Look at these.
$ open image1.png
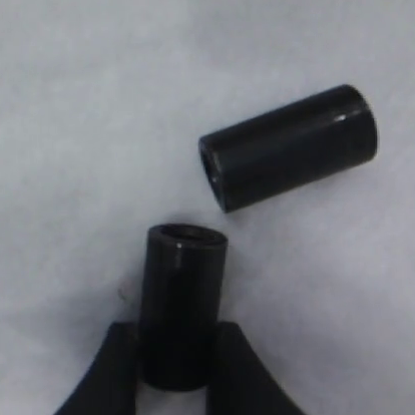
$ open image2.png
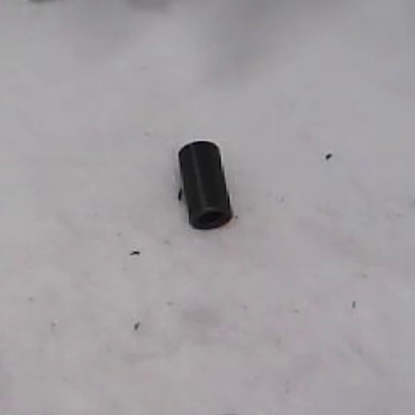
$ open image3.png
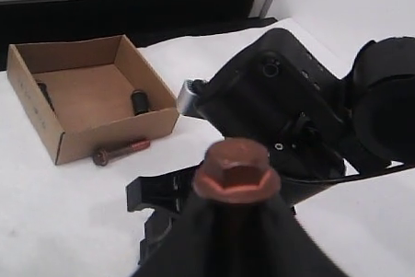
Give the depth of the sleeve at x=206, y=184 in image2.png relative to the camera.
339 millimeters
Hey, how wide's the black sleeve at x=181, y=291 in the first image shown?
17 millimeters
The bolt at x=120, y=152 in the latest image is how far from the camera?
517 millimeters
